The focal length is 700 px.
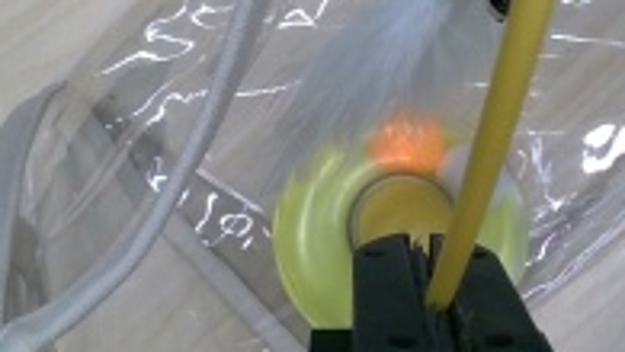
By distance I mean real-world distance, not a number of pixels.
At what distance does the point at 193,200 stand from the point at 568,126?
16.3cm

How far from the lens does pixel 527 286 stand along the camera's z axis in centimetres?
28.8

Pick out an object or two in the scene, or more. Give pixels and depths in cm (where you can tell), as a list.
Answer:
- white feathery tuft (386, 27): 29.9 cm
- thin yellow rod (504, 84)

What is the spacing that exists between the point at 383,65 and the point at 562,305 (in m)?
0.13

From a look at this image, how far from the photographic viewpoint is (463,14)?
0.29 meters

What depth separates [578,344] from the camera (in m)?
0.28

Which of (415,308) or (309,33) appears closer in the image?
(415,308)

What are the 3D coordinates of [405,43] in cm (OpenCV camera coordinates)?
(3.9, -5.5, 29.7)

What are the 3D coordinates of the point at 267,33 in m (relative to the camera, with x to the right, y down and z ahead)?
(-0.018, -0.059, 0.304)

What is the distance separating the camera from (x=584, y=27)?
29.3 centimetres

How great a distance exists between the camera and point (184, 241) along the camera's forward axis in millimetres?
302

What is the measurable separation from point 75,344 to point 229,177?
0.332ft

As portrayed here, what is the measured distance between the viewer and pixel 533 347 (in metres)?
0.08

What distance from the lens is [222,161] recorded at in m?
0.30

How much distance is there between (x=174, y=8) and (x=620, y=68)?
7.48 inches

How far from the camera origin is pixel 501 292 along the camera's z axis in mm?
100
